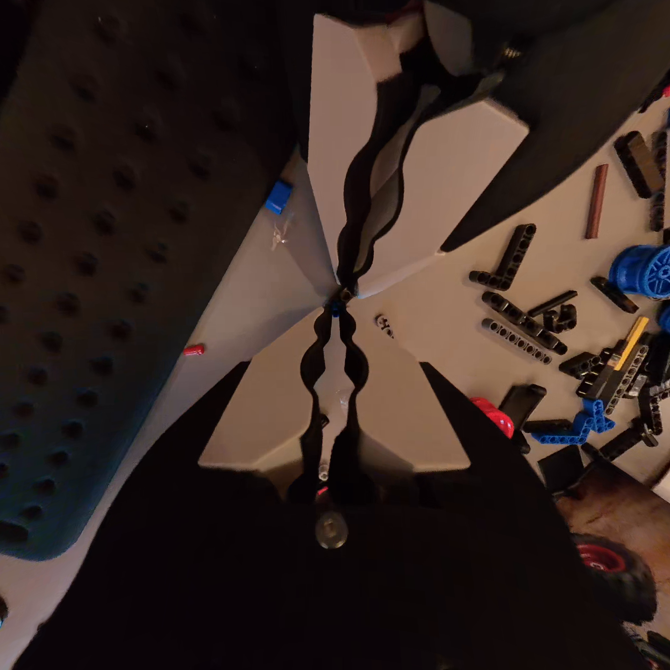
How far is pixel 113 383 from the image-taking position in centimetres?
14.7

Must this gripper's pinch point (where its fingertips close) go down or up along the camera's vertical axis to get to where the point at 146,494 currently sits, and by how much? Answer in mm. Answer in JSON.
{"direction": "down", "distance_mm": 48}

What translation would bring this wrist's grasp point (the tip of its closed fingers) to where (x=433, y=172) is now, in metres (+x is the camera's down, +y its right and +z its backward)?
(-0.032, 0.028, 0.071)

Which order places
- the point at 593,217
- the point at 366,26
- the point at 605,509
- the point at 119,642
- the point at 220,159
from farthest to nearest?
the point at 605,509, the point at 593,217, the point at 220,159, the point at 366,26, the point at 119,642

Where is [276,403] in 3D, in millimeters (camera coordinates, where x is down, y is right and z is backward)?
(19, -16, -79)

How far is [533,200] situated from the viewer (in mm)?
73

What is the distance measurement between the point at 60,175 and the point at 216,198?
6.1cm

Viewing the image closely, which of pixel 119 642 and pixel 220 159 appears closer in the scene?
pixel 119 642

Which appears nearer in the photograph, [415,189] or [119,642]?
[119,642]

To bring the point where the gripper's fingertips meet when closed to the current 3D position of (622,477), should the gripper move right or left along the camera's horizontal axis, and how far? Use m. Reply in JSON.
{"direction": "right", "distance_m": 0.214}

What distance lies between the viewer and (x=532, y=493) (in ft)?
0.19

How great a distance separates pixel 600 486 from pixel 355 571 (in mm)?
278

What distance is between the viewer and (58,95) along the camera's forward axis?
109mm

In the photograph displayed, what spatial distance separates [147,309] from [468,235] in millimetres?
144

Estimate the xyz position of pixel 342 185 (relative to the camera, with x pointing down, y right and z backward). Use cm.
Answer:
(-5.6, 0.3, -10.5)

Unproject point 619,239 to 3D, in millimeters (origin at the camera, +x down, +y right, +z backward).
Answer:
(-59, 176, -174)

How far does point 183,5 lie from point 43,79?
6.0 centimetres

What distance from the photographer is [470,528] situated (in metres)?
0.05

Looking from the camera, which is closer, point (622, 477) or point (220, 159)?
point (220, 159)

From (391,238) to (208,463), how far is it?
0.09 meters

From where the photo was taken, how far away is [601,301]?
0.19 m

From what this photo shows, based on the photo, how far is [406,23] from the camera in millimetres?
79

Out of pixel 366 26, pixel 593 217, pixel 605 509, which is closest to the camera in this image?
pixel 366 26

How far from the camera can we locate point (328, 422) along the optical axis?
0.18 metres

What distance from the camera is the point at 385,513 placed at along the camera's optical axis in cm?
5.2

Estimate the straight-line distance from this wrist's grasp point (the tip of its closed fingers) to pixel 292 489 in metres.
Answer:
0.14

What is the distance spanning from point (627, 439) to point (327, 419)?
0.23 m
